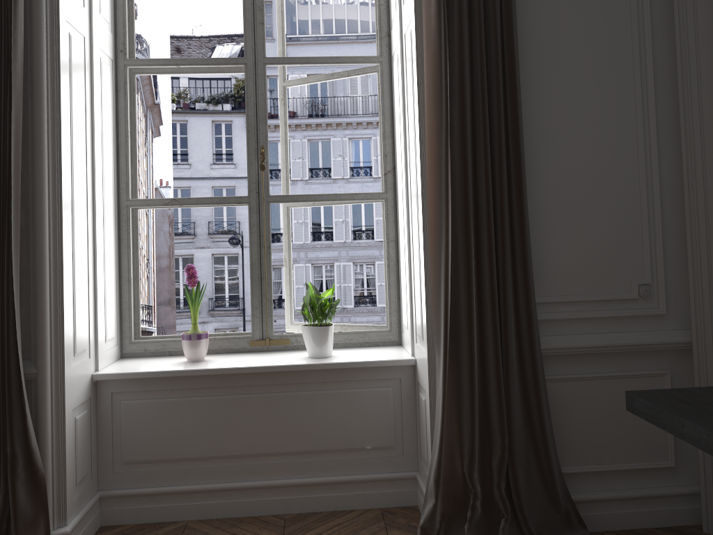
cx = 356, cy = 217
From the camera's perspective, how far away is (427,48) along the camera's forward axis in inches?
99.9

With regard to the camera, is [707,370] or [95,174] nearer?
[707,370]

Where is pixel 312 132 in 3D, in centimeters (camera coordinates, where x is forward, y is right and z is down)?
(616, -44, -85)

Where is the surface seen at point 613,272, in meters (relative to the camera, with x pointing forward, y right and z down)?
(2.66, 1.11, 0.24)

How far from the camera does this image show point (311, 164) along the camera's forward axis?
20.2 ft

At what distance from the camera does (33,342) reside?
2.47m

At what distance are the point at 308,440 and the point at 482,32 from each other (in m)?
1.98

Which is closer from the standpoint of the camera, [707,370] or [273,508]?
[707,370]

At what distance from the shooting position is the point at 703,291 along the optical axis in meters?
2.53

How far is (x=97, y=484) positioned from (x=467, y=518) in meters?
1.67

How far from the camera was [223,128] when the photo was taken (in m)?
6.07

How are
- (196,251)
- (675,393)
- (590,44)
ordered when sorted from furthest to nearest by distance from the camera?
1. (196,251)
2. (590,44)
3. (675,393)

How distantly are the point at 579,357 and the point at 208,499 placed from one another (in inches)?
70.4

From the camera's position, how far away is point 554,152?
267 cm

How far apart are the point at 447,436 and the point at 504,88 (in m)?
1.45

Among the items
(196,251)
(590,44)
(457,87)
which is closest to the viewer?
(457,87)

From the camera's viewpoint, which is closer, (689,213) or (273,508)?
(689,213)

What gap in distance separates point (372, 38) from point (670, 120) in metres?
3.95

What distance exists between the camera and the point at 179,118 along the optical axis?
19.6 ft

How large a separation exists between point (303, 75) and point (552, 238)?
4078mm

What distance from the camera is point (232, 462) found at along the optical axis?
286cm

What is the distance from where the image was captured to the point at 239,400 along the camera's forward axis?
287cm

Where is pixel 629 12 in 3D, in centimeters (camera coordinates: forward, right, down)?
(272, 121, -91)
